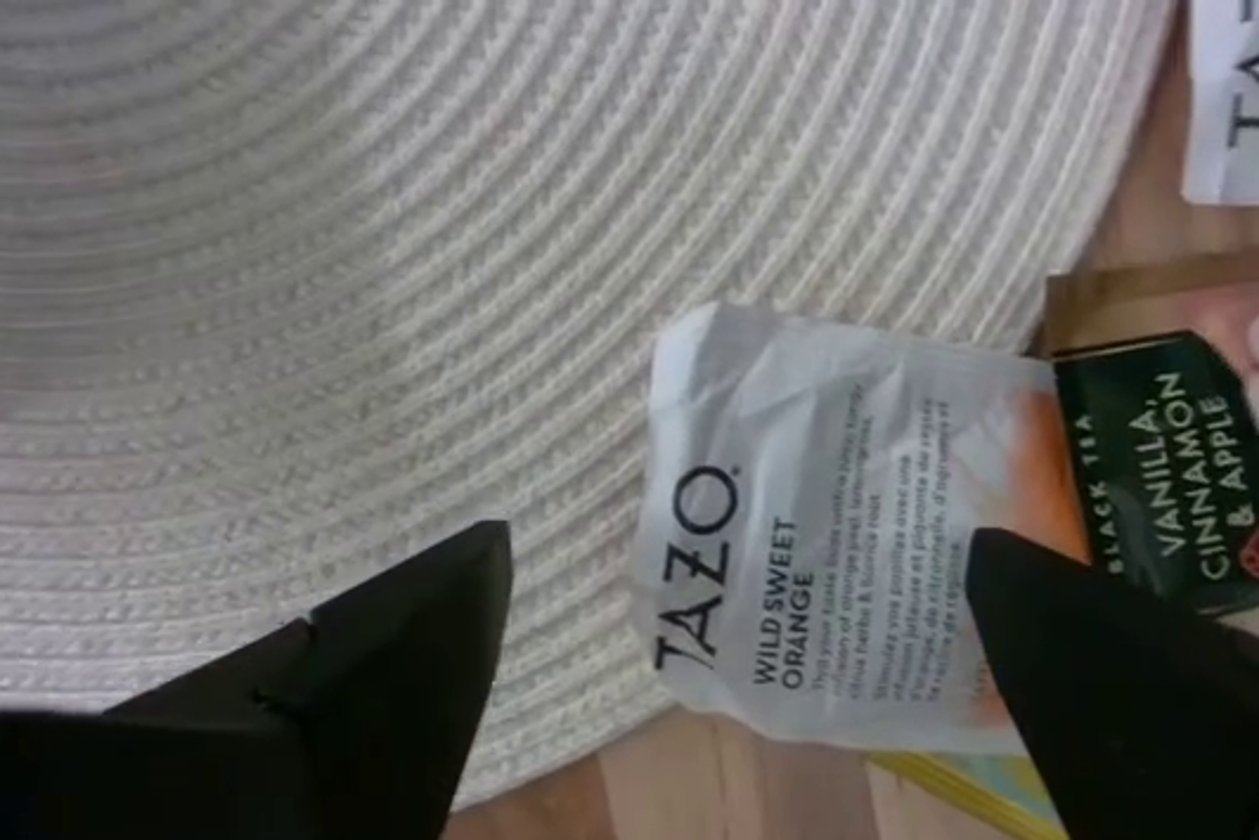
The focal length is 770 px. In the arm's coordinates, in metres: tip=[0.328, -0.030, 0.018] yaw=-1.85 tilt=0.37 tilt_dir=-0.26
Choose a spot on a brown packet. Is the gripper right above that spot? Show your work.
Brown packet: at (1245, 358)
Spot straight below the gripper: (752, 557)
Offset right in the image ≈ 0.080 m
Offset up in the image ≈ 0.031 m
Image right, in the arm's axes = (cos(yaw), sin(yaw)) = (cos(-1.85), sin(-1.85)) = (-0.276, -0.961)
Image up, in the arm's axes = (-sin(yaw), cos(yaw)) = (0.961, -0.276)
Move = offset right * image right + offset up * image up = 0.080 * (-0.276, -0.961) + 0.031 * (0.961, -0.276) = (0.008, -0.085) m
Target = tip + move = (0.328, -0.030) + (0.008, -0.085) = (0.336, -0.115) m
Distance to move = sqrt(0.008^2 + (-0.085)^2) = 0.085 m
Lined up (within 0.02 m)? 0.085 >= 0.02, so no
